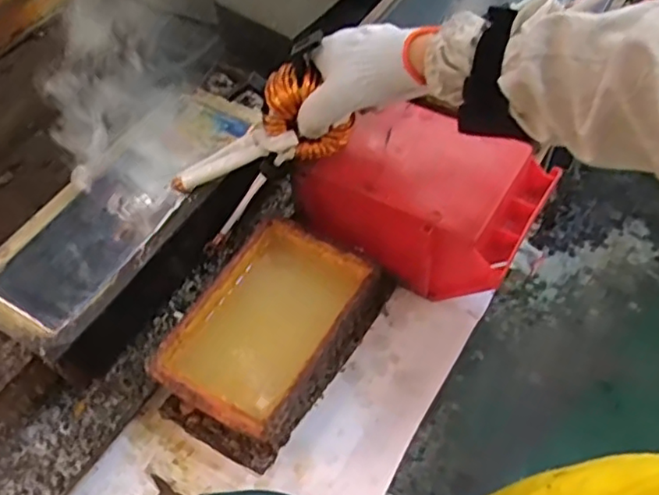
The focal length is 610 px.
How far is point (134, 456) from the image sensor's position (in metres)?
0.561

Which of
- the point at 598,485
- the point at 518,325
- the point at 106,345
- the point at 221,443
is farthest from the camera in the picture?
the point at 518,325

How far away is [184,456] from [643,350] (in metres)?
1.339

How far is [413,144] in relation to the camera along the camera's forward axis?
61.5 cm

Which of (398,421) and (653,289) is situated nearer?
(398,421)

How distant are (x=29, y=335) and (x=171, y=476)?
0.581 ft

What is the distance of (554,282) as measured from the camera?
166.7cm

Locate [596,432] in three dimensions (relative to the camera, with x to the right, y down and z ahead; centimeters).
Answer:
(64.4, 44.4, 145.6)

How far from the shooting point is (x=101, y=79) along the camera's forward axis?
0.683 meters

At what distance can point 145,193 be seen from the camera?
2.077 ft

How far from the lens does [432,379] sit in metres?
0.582

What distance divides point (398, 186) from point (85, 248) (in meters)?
0.309

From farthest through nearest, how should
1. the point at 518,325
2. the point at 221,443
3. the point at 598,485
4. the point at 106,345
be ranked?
the point at 518,325
the point at 106,345
the point at 221,443
the point at 598,485

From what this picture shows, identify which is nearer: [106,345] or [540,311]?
[106,345]

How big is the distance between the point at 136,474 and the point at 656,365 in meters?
1.351

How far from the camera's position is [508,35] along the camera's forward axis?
427mm

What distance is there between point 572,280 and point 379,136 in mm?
1224

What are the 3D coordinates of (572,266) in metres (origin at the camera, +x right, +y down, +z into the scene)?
(0.681, 0.054, 1.701)

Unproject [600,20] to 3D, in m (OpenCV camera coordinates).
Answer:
(0.168, -0.140, 0.375)

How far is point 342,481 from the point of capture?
0.533 metres

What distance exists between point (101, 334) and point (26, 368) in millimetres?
80

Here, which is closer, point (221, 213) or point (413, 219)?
point (413, 219)

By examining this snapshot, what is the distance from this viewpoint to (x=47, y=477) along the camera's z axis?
1.816 feet
